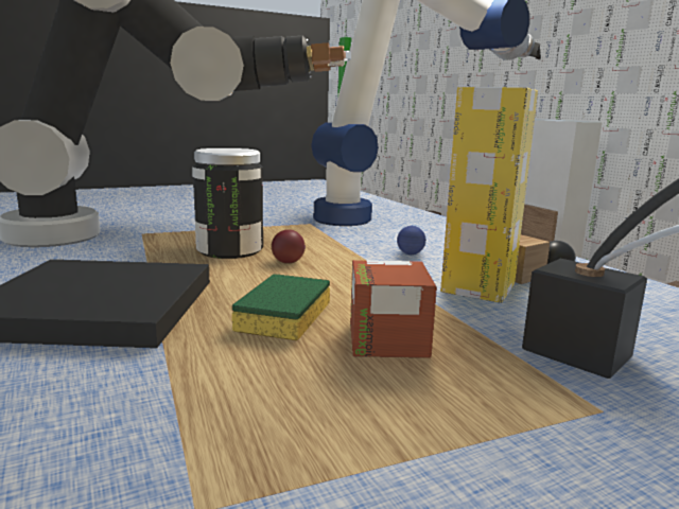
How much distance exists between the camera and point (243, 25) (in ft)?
4.073

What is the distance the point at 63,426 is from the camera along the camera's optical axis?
324mm

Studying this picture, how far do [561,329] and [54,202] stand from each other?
654 millimetres

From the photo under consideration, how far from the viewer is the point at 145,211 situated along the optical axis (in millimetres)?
958

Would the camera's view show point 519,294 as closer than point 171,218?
Yes

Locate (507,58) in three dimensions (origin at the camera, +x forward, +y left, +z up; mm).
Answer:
(1003, -317, 369)

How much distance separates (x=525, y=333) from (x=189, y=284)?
0.310 m

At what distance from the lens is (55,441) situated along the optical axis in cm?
31.0

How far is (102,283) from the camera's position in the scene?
0.510 metres

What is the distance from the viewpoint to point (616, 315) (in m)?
0.387

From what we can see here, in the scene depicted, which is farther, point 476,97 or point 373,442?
point 476,97

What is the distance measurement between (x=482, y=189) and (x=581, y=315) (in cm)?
17.6

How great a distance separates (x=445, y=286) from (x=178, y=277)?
27.9 centimetres

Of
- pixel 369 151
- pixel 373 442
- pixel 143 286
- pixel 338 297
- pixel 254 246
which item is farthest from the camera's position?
pixel 369 151

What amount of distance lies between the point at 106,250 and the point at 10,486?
46.8 cm

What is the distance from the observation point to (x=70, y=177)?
734mm

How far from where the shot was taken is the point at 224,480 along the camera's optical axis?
11.08 inches

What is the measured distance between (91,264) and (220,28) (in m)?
0.840

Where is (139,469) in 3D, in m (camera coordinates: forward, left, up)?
(0.289, 0.109, -0.117)

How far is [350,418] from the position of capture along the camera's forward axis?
341 mm

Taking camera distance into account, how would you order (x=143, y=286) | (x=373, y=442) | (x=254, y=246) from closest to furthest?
(x=373, y=442) → (x=143, y=286) → (x=254, y=246)

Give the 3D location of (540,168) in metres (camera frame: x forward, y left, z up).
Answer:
(2.761, -1.043, 0.449)
